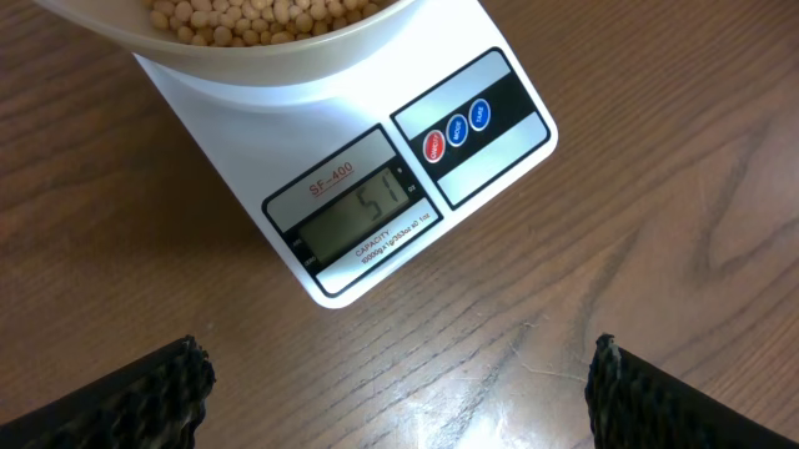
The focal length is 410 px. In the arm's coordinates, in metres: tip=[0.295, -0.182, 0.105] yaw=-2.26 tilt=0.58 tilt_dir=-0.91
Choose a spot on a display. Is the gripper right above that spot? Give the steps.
Display: at (342, 225)
Spot straight below the gripper: (369, 316)
Offset right in the picture ≈ -0.014 m
Offset up in the picture ≈ 0.044 m
Picture right, in the arm's axes = (cos(yaw), sin(yaw)) = (cos(-2.26), sin(-2.26)) = (-0.636, -0.772)
Picture up, in the arm's axes = (-sin(yaw), cos(yaw)) = (0.772, -0.636)
Move = offset right · picture right + offset up · picture up = -0.014 · (-0.636, -0.772) + 0.044 · (0.772, -0.636) = (0.043, -0.017) m
New position = tip + move = (0.295, -0.182) + (0.043, -0.017) = (0.338, -0.199) m
Length of the move = √(0.043² + (-0.017)²) = 0.046 m
Lined up (within 0.02 m)? 0.046 ≥ 0.02, so no
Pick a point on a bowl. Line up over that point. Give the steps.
Bowl: at (301, 61)
Spot straight below the gripper: (369, 316)
Offset right in the picture ≈ -0.027 m
Offset up in the picture ≈ 0.085 m
Picture right, in the arm's axes = (cos(yaw), sin(yaw)) = (cos(-2.26), sin(-2.26)) = (-0.636, -0.772)
Picture up, in the arm's axes = (-sin(yaw), cos(yaw)) = (0.772, -0.636)
Move = offset right · picture right + offset up · picture up = -0.027 · (-0.636, -0.772) + 0.085 · (0.772, -0.636) = (0.083, -0.033) m
New position = tip + move = (0.295, -0.182) + (0.083, -0.033) = (0.378, -0.215) m
Length of the move = √(0.083² + (-0.033)²) = 0.089 m
Lined up to begin with (within 0.02 m)? 0.089 ≥ 0.02, so no
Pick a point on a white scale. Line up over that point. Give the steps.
White scale: at (362, 156)
Spot straight below the gripper: (369, 316)
Offset right in the picture ≈ -0.005 m
Offset up in the picture ≈ 0.077 m
Picture right, in the arm's axes = (cos(yaw), sin(yaw)) = (cos(-2.26), sin(-2.26)) = (-0.636, -0.772)
Picture up, in the arm's axes = (-sin(yaw), cos(yaw)) = (0.772, -0.636)
Move = offset right · picture right + offset up · picture up = -0.005 · (-0.636, -0.772) + 0.077 · (0.772, -0.636) = (0.063, -0.045) m
New position = tip + move = (0.295, -0.182) + (0.063, -0.045) = (0.358, -0.227) m
Length of the move = √(0.063² + (-0.045)²) = 0.077 m
Lined up to begin with (within 0.02 m)? 0.077 ≥ 0.02, so no
